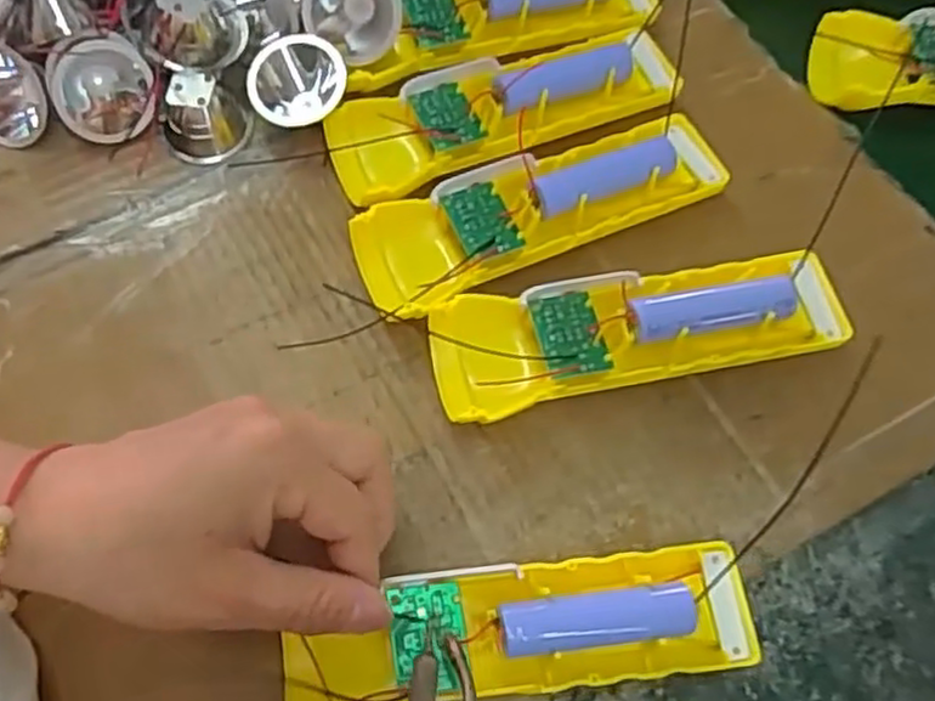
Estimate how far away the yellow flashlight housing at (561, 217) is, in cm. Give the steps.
Edge pixels: (360, 277), (702, 136)
Real size ≈ 15.7 cm
Size in pixels = √((702 − 360)² + (277 − 136)²) = 370 px
Focal length ≈ 820 px
Depth = focal length × real size ÷ size in pixels = 820 × 15.7 ÷ 370 = 34.8 cm
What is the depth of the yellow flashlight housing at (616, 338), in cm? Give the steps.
Edge pixels: (431, 369), (831, 281)
Real size ≈ 15.7 cm
Size in pixels = √((831 − 431)² + (369 − 281)²) = 410 px
Depth = focal length × real size ÷ size in pixels = 820 × 15.7 ÷ 410 = 31.4 cm
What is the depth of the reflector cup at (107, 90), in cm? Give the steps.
Edge pixels: (46, 90), (157, 90)
Real size ≈ 5.2 cm
Size in pixels = 157 − 46 = 111 px
Depth = focal length × real size ÷ size in pixels = 820 × 5.2 ÷ 111 = 38.4 cm
